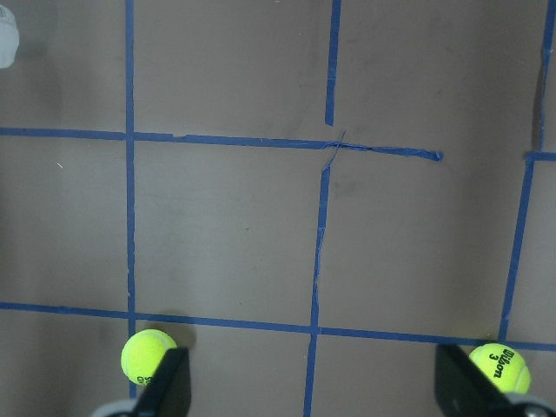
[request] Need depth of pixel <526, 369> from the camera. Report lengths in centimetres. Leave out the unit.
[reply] 48.4
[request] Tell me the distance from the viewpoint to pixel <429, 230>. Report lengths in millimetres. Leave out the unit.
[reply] 508
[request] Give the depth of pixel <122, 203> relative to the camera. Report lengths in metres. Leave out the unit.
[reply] 0.517
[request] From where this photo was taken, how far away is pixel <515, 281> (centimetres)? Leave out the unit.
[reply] 51.3
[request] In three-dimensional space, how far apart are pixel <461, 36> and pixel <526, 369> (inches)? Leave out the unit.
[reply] 15.9
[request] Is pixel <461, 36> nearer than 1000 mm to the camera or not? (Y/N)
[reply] Y
